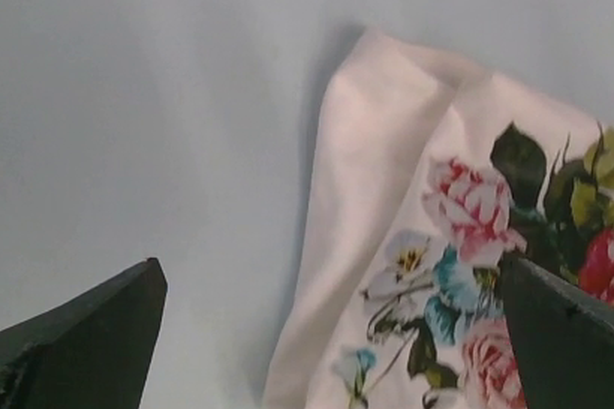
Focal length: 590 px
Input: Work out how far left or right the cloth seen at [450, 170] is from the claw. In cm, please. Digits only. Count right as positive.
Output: 5.0
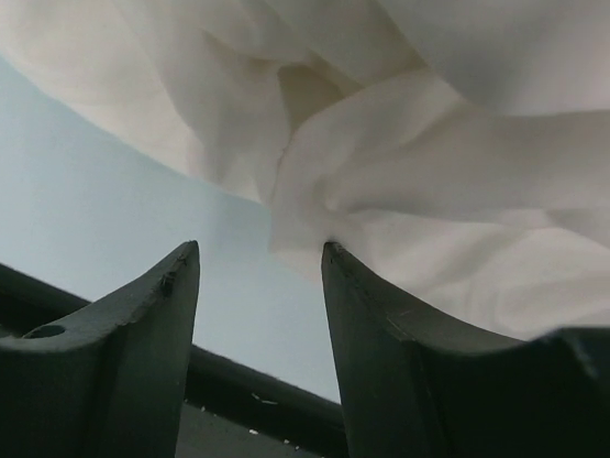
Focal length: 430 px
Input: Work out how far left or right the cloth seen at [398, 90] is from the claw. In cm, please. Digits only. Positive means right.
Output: 4.0
